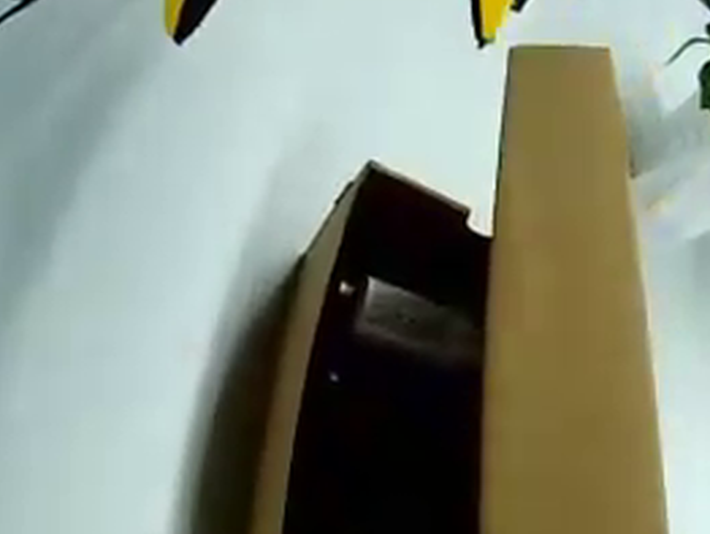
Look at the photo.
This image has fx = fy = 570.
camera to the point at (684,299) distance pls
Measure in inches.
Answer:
Somewhere near 20 inches.
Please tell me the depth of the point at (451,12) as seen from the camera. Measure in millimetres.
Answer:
Looks like 585 millimetres.
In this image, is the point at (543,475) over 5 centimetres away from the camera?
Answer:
yes
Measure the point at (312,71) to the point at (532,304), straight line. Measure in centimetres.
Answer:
Straight line: 36 centimetres.
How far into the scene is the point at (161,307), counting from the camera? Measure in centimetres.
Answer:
The camera is 30 centimetres from the point at (161,307).
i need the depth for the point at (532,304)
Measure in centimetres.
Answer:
Around 13 centimetres.
